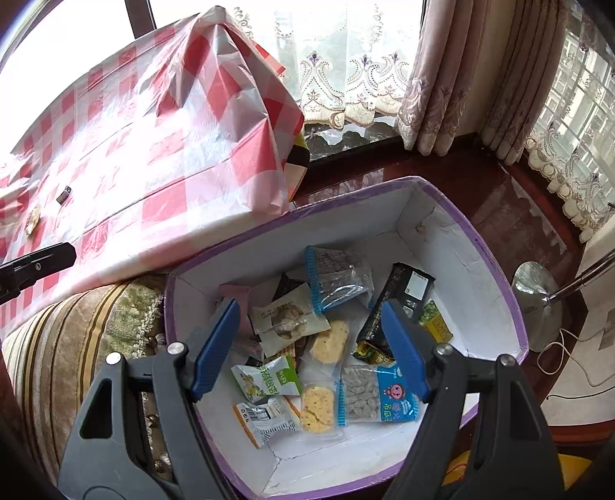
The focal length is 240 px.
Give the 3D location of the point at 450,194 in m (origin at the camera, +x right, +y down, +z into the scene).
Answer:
(0.710, -0.230, 1.048)

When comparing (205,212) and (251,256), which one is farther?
(251,256)

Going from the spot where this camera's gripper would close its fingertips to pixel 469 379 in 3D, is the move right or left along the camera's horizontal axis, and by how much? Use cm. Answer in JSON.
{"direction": "right", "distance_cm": 5.3}

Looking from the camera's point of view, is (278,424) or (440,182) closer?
(278,424)

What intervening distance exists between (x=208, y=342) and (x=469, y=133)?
62.61 inches

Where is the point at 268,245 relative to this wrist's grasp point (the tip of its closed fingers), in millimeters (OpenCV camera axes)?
(-47, -30, 120)

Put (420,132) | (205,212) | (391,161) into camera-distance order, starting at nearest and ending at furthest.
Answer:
(205,212), (420,132), (391,161)

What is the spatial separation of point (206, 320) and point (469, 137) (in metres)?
1.58

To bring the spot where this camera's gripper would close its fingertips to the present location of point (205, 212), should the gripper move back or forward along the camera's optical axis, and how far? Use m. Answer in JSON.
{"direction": "forward", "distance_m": 0.069}

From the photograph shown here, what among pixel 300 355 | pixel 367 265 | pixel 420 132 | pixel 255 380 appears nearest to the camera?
pixel 255 380

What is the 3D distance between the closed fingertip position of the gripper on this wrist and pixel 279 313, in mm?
146

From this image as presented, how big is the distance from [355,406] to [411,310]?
13.4cm

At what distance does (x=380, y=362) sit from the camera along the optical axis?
0.792 feet

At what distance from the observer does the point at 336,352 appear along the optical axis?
0.823 ft

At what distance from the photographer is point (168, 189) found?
0.22m

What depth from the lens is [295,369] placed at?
0.25 metres

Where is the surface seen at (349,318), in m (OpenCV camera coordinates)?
(0.047, 0.097, 0.279)

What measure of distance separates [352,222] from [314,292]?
0.313ft

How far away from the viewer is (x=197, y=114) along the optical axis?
0.871 feet

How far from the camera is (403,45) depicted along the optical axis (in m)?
0.71

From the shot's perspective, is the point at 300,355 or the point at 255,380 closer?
the point at 255,380

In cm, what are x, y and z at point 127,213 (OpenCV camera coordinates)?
(-20.7, -2.9, 20.6)

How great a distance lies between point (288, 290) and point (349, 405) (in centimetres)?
16.3

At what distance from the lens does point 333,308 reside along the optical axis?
28.4cm

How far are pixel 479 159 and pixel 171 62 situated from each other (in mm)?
1643

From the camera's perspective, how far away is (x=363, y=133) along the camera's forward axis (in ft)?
3.38

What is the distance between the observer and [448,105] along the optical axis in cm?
75.0
